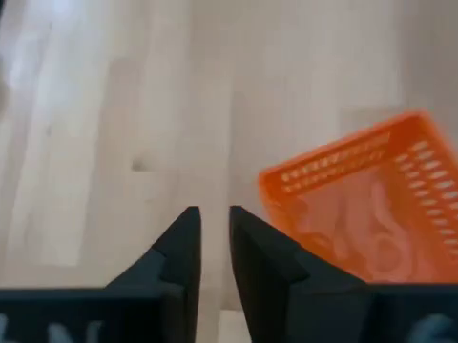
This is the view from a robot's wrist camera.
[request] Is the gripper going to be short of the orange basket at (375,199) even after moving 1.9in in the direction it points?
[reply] yep
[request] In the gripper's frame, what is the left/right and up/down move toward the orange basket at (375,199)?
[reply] 5.1in to the right, 1.8in down
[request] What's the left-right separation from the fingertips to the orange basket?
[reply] 5.1in to the right
